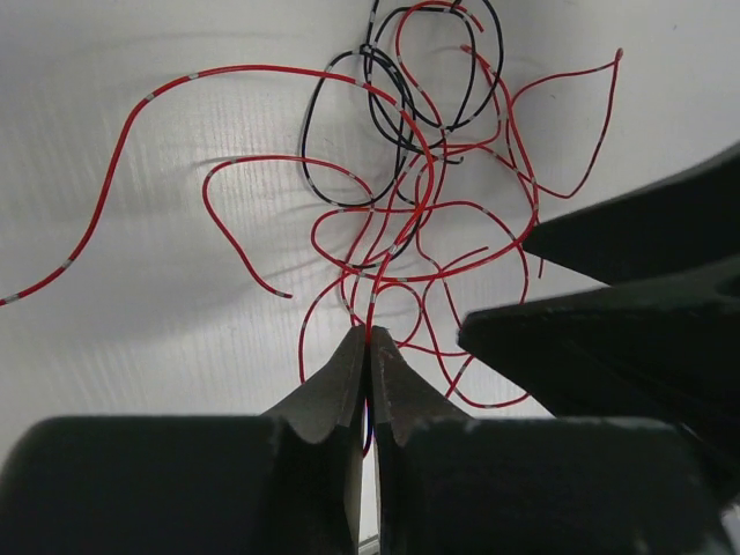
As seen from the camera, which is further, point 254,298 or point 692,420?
point 254,298

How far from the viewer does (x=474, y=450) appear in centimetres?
2.9

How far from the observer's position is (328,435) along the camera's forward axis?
0.062 metres

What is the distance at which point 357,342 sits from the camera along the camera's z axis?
0.397 feet

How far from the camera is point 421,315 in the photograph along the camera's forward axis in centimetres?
22.5

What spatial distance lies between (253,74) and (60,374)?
0.132 m

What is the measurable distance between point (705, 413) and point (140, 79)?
0.195 m

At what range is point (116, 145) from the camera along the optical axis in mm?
152

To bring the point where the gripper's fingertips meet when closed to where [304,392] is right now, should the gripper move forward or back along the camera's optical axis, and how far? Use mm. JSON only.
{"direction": "back", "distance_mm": 62}

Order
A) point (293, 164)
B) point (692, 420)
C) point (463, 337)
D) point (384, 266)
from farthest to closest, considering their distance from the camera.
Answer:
point (384, 266) > point (293, 164) > point (463, 337) > point (692, 420)

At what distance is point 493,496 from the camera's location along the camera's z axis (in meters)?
0.027

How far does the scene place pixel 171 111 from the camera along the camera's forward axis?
15.6 centimetres

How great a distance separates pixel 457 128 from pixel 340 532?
0.185 m

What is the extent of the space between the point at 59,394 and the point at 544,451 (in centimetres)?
18.7

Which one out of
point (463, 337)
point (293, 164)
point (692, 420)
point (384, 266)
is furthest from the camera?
point (384, 266)

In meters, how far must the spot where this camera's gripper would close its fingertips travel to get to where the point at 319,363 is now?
0.063

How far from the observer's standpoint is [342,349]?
11.7cm

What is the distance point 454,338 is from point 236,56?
16.7cm

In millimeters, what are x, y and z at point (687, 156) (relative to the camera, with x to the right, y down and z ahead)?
(215, -90, 275)

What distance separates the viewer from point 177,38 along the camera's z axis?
0.495 ft

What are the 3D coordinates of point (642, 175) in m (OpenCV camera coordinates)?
(0.176, -0.073, 0.263)

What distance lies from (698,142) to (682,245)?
0.167m

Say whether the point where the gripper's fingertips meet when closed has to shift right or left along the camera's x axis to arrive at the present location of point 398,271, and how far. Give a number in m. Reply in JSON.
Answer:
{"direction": "right", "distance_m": 0.021}

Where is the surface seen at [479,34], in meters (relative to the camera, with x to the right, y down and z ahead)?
(0.056, -0.119, 0.196)

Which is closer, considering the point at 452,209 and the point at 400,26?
the point at 400,26

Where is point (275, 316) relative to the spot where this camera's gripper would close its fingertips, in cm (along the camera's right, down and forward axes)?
(-3.4, -0.7, 4.3)

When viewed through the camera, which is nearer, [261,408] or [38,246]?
[38,246]
